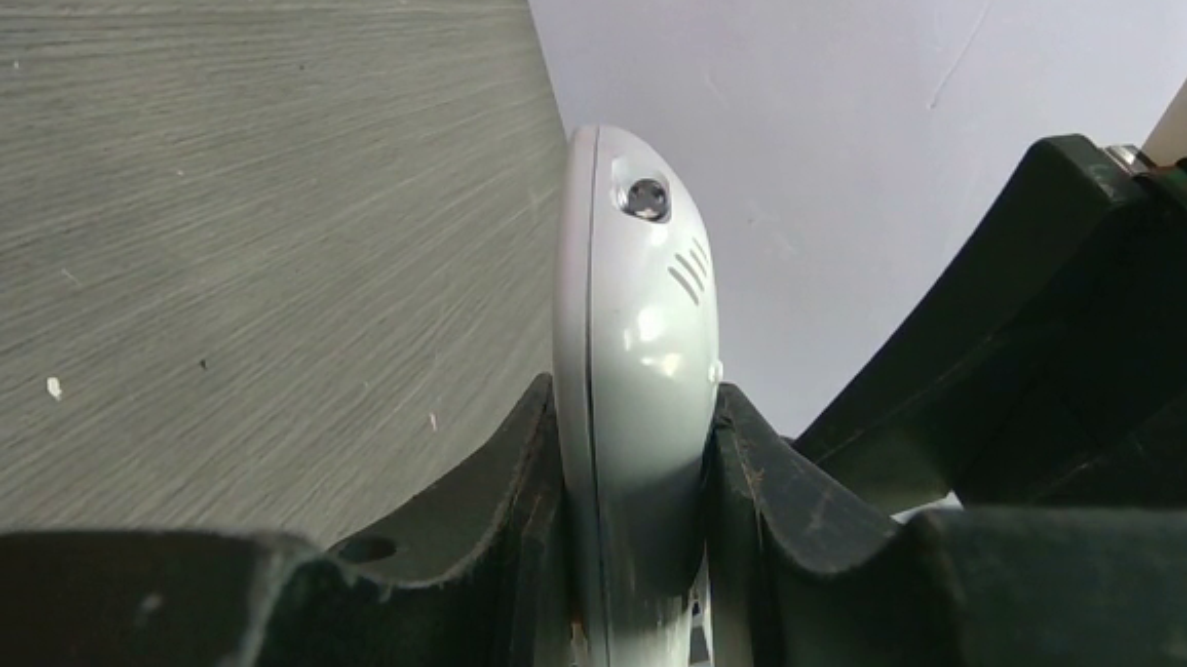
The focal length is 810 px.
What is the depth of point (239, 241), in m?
0.272
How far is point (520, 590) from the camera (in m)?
0.076
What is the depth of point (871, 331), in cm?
74.4
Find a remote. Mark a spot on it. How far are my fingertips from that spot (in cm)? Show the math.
Where the fingertips would meet: at (641, 396), depth ≈ 14.9 cm
Remote: at (635, 294), depth ≈ 9.3 cm
Forward = object depth − fingertip depth = 9.3 − 14.9 = -5.6 cm
Right of the fingertips ≈ 0.1 cm
Down from the fingertips ≈ -1.9 cm
Total distance = √(forward² + right² + down²) = √((-5.6)² + 0.1² + (-1.9)²) = 5.9 cm
